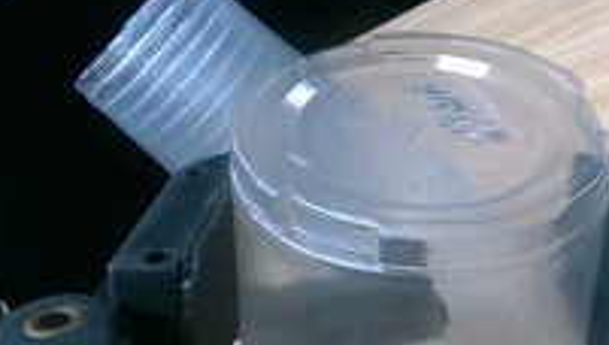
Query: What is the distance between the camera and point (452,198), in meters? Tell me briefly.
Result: Point (452,198) has a depth from the camera of 0.081 m.
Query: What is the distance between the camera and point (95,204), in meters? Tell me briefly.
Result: Point (95,204) has a depth from the camera of 1.197 m.
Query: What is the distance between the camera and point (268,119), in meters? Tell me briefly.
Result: Point (268,119) has a depth from the camera of 0.097 m.
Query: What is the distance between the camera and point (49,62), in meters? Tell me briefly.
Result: Point (49,62) has a depth from the camera of 1.162 m.
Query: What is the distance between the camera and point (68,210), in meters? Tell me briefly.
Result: Point (68,210) has a depth from the camera of 1.174 m.
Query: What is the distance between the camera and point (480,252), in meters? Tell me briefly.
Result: Point (480,252) has a depth from the camera of 0.078 m.
